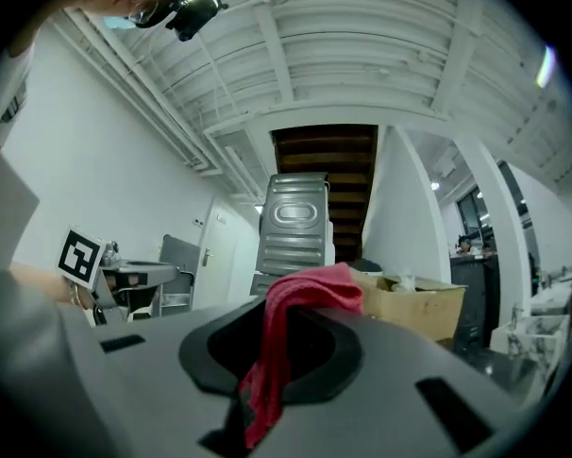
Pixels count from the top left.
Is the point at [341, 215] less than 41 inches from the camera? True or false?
false
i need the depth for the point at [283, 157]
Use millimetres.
approx. 1787 millimetres
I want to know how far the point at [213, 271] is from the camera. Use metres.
approx. 2.402 metres
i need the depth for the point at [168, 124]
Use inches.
approx. 43.5 inches
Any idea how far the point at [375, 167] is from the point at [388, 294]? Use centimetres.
approx. 162.3 centimetres
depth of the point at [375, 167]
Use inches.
approx. 61.4 inches
